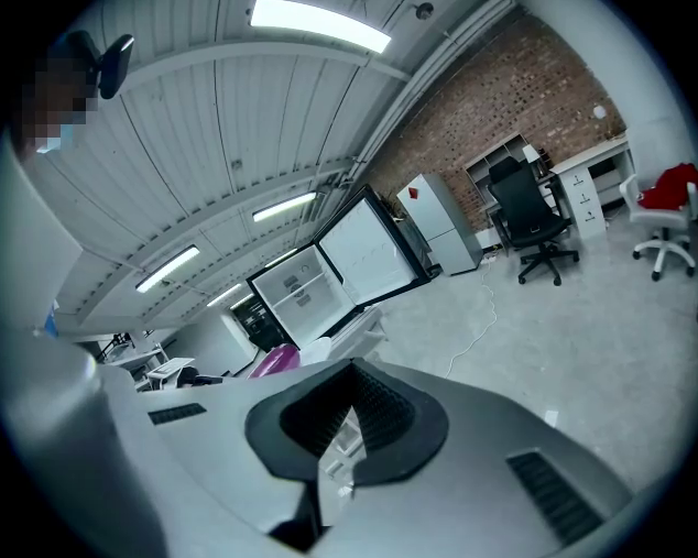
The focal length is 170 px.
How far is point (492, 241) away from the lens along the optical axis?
1944 millimetres

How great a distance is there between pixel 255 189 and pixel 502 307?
3365mm

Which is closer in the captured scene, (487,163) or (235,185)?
(487,163)

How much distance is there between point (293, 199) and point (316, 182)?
86.8 centimetres

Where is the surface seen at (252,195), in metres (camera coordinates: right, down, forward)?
(-1.456, -1.257, 2.162)

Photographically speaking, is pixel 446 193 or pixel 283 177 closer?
pixel 446 193

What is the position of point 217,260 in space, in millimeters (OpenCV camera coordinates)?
(-3029, -428, 3265)

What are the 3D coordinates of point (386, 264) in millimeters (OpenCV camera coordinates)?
(155, -59, 667)

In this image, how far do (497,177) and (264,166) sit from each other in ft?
9.38

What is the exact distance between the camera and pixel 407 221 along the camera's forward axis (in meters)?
2.71

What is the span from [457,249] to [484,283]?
62.6cm

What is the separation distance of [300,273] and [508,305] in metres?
1.68

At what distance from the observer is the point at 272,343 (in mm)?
2455

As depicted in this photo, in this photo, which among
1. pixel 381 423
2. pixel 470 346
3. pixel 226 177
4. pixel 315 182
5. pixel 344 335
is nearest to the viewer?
pixel 381 423

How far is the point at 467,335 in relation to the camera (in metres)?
1.17

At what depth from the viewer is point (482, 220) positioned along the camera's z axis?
194.9cm

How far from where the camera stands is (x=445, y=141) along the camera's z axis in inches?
68.02

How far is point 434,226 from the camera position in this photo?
2.09 meters

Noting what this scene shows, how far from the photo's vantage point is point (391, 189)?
9.447 feet

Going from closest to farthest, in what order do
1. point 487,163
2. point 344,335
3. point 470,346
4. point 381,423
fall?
point 381,423
point 344,335
point 470,346
point 487,163

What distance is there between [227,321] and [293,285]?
14.983ft

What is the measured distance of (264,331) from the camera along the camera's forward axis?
2.41m

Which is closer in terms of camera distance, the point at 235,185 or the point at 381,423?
the point at 381,423
